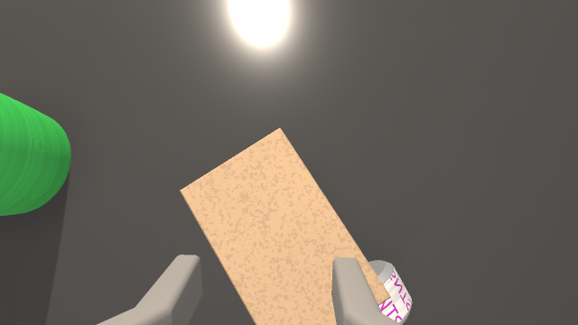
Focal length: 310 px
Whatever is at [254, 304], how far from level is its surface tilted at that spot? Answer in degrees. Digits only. 0
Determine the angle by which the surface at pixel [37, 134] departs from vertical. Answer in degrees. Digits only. 4
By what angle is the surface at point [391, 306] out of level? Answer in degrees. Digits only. 32
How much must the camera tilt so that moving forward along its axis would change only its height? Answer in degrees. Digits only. 10
